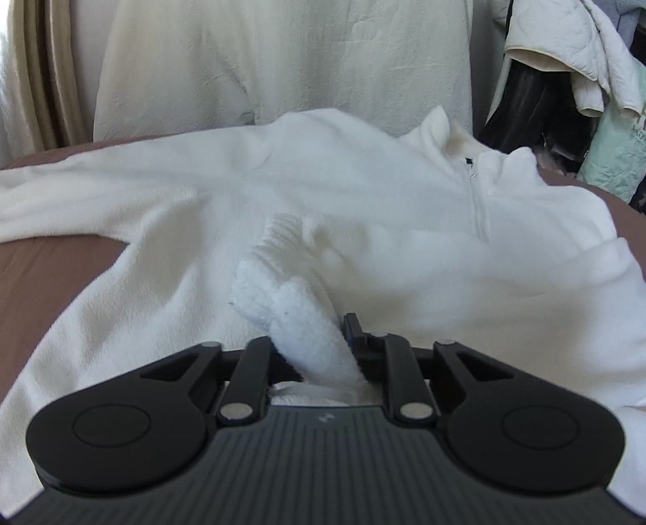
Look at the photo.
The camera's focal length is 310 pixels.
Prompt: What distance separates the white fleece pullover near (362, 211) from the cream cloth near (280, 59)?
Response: 38.9 cm.

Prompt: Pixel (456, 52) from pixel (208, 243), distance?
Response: 60.6 cm.

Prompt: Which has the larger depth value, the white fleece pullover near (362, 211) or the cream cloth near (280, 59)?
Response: The cream cloth.

